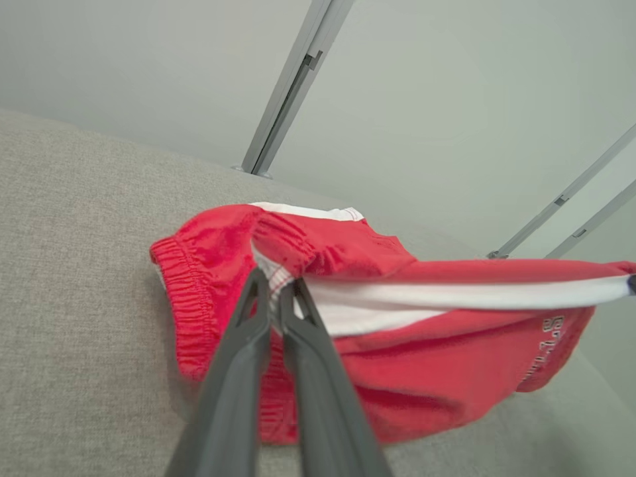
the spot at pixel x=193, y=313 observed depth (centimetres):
16.2
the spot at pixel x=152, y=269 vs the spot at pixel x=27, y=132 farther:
spot at pixel x=27, y=132
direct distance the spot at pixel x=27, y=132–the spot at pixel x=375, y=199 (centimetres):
77.9
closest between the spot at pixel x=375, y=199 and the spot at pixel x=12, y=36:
spot at pixel x=12, y=36
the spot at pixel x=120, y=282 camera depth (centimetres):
18.0
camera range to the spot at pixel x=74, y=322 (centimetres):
14.9
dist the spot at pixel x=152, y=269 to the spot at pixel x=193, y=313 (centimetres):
5.9
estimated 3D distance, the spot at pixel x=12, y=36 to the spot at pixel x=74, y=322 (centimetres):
54.5
